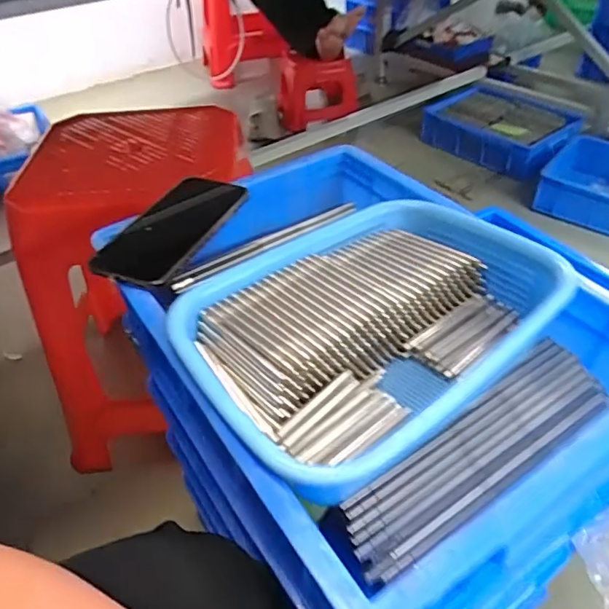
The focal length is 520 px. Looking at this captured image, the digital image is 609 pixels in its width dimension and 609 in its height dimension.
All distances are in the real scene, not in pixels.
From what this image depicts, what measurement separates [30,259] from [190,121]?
0.301 metres

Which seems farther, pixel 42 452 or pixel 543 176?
pixel 543 176

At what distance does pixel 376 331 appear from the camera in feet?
1.378

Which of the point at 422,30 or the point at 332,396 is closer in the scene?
the point at 332,396

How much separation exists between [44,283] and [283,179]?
13.03 inches

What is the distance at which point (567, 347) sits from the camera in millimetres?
440

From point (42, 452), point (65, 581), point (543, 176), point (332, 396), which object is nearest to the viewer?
point (65, 581)

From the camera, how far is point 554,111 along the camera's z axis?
66.09 inches

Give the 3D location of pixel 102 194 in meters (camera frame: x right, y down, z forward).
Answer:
(-0.238, -0.130, 0.617)

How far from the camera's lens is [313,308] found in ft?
1.355

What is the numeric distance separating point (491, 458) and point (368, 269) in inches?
7.17

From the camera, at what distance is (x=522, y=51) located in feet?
7.271

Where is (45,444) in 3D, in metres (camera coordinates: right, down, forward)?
(-0.559, 0.301, 1.131)

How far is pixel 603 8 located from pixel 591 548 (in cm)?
222.0

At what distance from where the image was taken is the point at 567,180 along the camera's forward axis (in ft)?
4.381

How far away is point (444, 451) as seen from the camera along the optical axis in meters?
0.373

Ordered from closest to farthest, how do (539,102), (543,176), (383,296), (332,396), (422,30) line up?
(332,396), (383,296), (543,176), (539,102), (422,30)

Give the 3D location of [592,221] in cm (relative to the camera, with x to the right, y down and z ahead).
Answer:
(72.8, -20.9, 132.4)

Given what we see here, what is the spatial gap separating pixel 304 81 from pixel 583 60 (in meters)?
1.331

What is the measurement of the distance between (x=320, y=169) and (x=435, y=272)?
0.203 m

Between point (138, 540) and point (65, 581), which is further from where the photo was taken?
point (138, 540)

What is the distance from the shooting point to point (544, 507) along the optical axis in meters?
0.388

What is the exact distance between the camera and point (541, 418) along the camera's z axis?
0.390m
